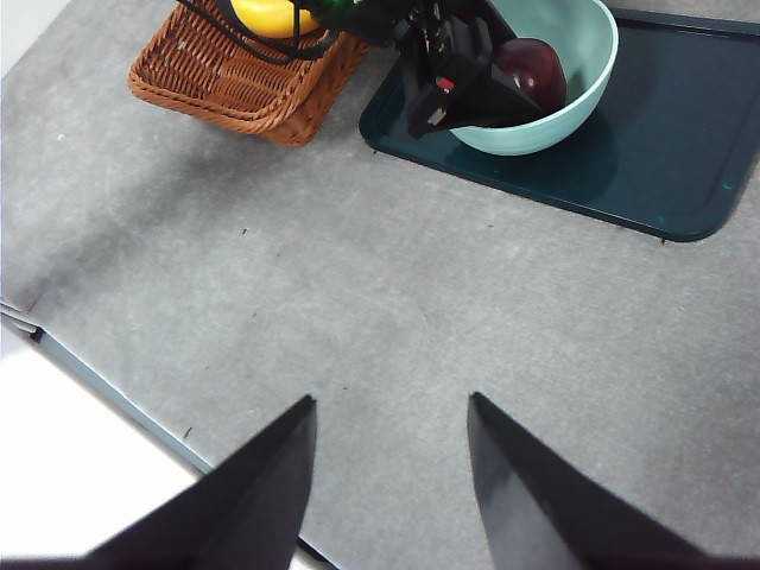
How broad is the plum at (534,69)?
1.3 inches
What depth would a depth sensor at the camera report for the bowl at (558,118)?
12.1 inches
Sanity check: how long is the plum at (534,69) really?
1.9 inches
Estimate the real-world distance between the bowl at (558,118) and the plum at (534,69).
1.5 inches
